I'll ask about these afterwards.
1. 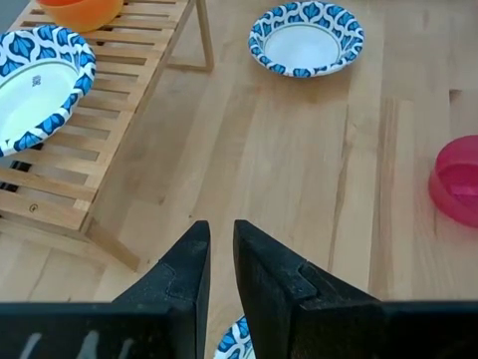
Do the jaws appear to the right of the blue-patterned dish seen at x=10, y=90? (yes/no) yes
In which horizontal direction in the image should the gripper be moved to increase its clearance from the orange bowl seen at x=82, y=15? right
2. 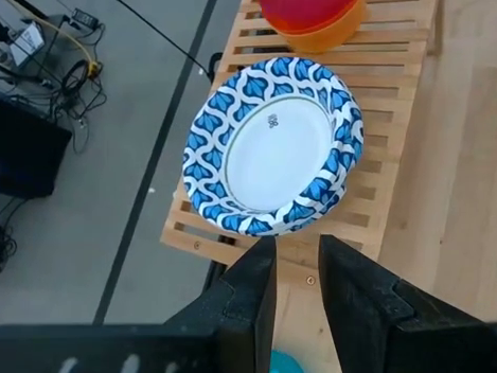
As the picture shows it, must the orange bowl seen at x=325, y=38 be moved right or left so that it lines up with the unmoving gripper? left
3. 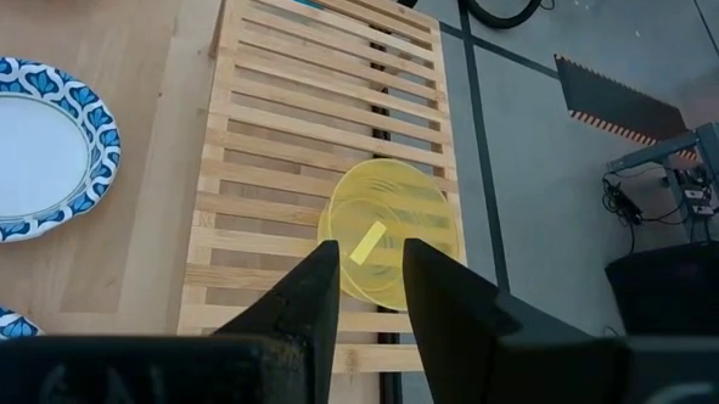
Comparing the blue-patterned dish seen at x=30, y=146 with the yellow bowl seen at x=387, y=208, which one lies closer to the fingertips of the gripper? yellow bowl
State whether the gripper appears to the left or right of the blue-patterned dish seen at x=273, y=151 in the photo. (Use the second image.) right
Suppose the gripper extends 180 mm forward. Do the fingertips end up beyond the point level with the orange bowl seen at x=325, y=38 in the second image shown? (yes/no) no
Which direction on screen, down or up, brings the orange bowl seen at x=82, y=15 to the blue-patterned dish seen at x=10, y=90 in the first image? down
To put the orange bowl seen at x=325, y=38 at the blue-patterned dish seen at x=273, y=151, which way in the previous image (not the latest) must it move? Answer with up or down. down
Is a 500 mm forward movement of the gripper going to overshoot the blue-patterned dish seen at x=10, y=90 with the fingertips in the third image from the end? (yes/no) yes
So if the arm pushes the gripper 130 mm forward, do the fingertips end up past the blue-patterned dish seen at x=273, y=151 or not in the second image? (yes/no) no
